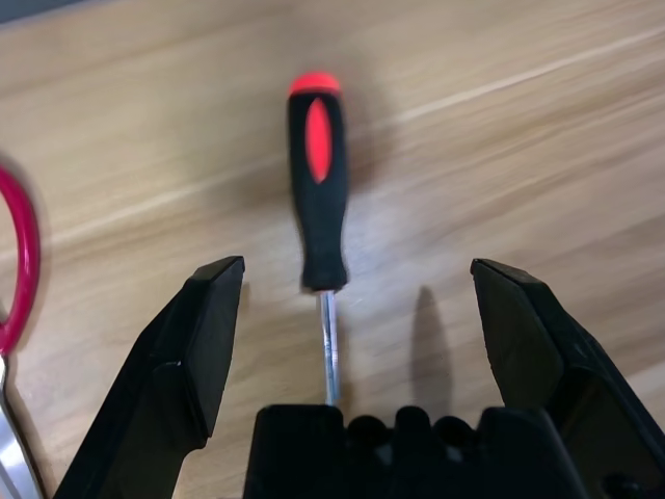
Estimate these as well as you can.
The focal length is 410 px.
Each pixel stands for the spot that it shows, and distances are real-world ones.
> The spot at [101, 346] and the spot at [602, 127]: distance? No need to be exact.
9 inches
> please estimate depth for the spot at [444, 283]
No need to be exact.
6 inches
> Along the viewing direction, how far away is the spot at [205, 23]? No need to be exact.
7 inches
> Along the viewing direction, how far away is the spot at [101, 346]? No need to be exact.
6 inches
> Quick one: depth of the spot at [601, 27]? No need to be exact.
7 inches
